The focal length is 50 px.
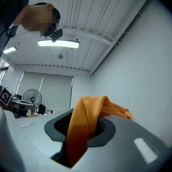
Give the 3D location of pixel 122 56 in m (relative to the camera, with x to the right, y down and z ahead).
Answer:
(0.913, -0.727, 1.028)

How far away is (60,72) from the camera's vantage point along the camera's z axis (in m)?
2.483

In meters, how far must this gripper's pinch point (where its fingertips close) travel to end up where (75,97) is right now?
2.291

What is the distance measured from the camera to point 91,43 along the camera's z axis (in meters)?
1.312

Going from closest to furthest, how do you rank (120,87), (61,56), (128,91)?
(128,91) → (120,87) → (61,56)

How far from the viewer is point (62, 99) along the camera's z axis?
7.361 feet

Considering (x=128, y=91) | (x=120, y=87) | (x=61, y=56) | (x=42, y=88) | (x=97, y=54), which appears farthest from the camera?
(x=42, y=88)

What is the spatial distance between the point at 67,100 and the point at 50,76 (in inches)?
62.85

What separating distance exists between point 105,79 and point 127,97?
95.0 centimetres

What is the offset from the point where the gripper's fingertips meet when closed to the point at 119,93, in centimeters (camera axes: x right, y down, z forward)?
(81.6, 12.2, 100.0)

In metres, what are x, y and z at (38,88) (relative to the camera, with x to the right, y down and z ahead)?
(-2.438, 0.140, 2.007)

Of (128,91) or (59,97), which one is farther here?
(59,97)

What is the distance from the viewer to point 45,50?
4.509 feet

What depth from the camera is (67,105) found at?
7.322ft

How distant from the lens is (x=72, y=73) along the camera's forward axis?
2.621 m

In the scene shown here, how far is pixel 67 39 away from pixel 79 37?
14.95 inches

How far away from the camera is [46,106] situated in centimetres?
192.3

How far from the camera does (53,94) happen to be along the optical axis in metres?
2.177

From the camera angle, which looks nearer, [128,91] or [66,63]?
[128,91]

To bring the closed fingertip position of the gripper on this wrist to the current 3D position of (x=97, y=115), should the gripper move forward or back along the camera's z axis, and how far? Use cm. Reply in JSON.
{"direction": "back", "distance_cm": 2.8}

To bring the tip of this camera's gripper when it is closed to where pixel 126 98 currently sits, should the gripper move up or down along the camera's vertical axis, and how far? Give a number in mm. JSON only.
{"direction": "down", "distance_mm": 201}

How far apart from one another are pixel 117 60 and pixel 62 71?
2420 mm

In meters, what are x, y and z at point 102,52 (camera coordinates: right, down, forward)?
(0.597, -1.135, 1.535)

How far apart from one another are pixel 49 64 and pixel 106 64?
2.705 meters

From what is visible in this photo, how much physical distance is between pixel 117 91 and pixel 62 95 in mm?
2233

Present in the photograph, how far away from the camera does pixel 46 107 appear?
1.899 meters

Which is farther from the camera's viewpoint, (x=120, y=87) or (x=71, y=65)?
(x=71, y=65)
